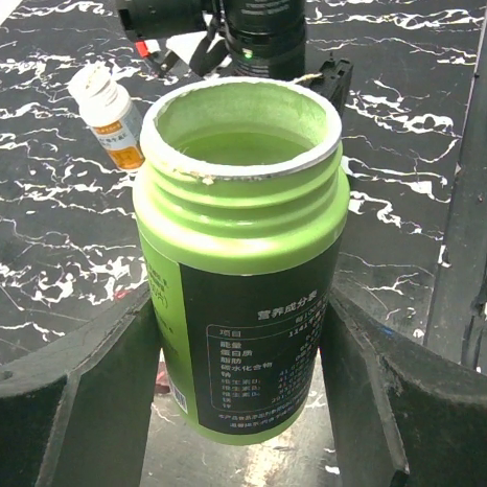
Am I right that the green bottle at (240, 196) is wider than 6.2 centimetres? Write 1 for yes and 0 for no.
0

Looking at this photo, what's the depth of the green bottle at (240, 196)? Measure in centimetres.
8.1 centimetres

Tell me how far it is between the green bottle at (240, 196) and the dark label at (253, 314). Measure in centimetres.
2.9 centimetres

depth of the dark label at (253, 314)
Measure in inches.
3.8 inches

